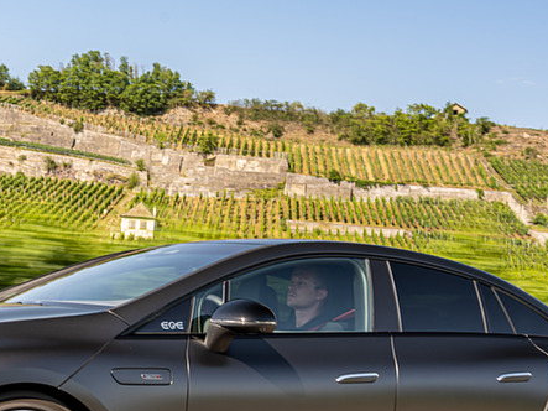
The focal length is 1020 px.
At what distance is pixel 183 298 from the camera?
447cm

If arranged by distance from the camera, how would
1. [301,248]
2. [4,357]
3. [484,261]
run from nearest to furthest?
[4,357] → [301,248] → [484,261]

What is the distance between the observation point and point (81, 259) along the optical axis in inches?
407

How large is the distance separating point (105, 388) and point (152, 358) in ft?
0.83

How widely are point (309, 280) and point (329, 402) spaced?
0.61 metres

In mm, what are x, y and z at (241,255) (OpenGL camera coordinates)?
(-156, -238, -4843)

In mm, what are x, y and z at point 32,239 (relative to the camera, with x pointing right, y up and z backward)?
(-2413, -345, -10003)

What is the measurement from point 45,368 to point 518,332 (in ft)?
8.87

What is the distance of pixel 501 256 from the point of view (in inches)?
513

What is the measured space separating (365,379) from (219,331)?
0.82m

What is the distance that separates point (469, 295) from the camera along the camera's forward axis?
5494mm

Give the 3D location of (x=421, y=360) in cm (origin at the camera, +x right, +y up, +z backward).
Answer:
(70, -75, -502)

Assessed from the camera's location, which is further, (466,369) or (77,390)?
(466,369)

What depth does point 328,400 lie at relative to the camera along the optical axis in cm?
464

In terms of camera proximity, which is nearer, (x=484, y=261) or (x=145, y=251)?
(x=145, y=251)

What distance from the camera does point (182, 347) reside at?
4339 millimetres

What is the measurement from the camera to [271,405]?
446cm

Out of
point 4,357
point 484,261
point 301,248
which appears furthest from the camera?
point 484,261

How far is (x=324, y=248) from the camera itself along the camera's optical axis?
506 cm

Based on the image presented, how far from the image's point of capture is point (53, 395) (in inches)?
158

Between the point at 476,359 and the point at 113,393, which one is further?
the point at 476,359

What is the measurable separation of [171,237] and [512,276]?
164 inches

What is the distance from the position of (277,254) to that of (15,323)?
137 centimetres
